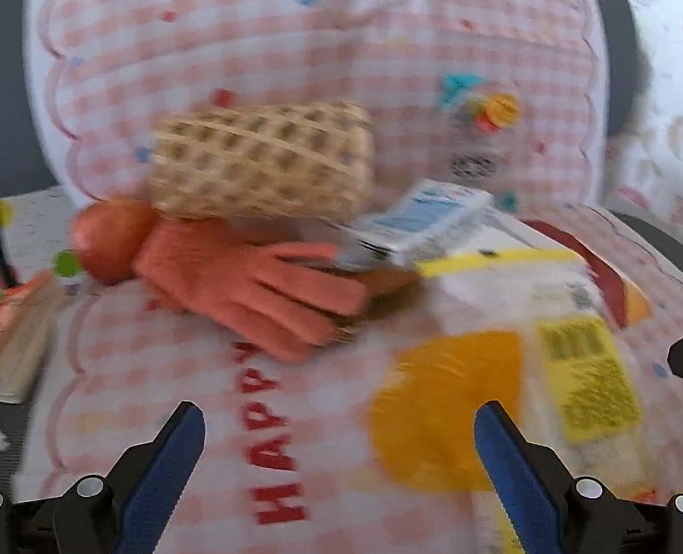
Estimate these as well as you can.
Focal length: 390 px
[request] From this vantage point, how far off is the surface at (335, 537)?
[reply] ~13.0 cm.
[request] From the surface at (317, 249), how far is the surface at (335, 537)?
[reply] ~15.6 cm.
[request] Find the distance between the surface at (317, 249) and the camera.
[reply] ~22.8 cm.
[request] The surface at (582, 282) is how far from the surface at (244, 551)?
[reply] ~22.9 cm.
